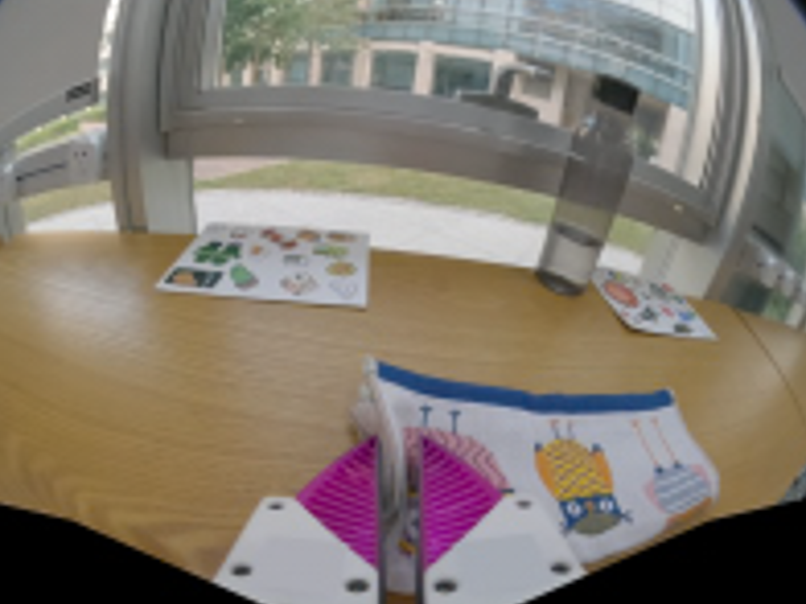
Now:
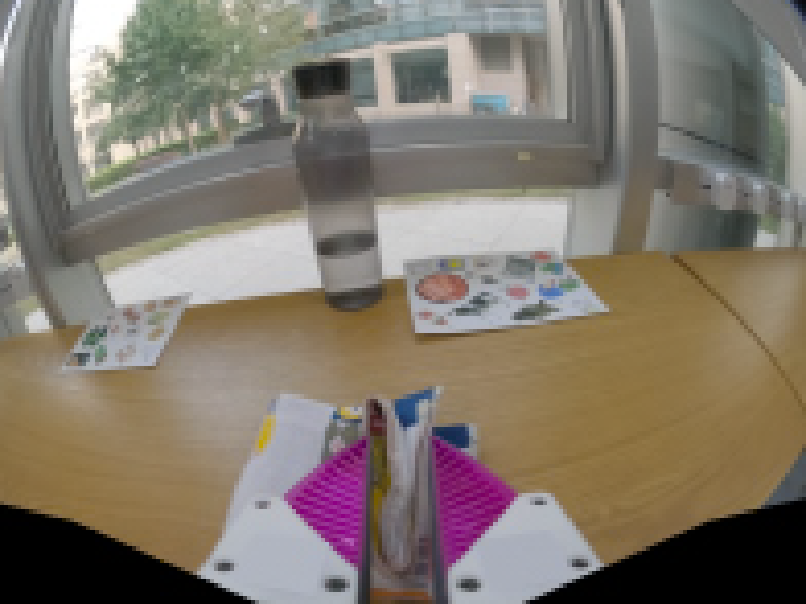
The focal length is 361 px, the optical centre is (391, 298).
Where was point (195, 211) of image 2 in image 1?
[400, 147]
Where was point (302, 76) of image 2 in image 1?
[609, 85]
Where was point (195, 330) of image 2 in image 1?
[402, 277]
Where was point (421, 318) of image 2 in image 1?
[624, 315]
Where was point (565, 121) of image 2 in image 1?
[697, 187]
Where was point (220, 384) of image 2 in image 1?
[479, 342]
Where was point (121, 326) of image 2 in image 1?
[267, 249]
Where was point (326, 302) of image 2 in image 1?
[539, 281]
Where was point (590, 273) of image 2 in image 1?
[699, 309]
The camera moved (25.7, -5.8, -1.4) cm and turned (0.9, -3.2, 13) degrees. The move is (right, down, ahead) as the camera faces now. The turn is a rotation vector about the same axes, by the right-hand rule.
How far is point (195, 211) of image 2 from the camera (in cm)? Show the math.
Same point in image 1: (400, 147)
Lens distortion: too large to triangulate
Estimated depth ≈ 42.3 cm
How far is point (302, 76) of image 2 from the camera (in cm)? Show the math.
Same point in image 1: (609, 85)
Lens distortion: too large to triangulate
Estimated depth ≈ 26.6 cm
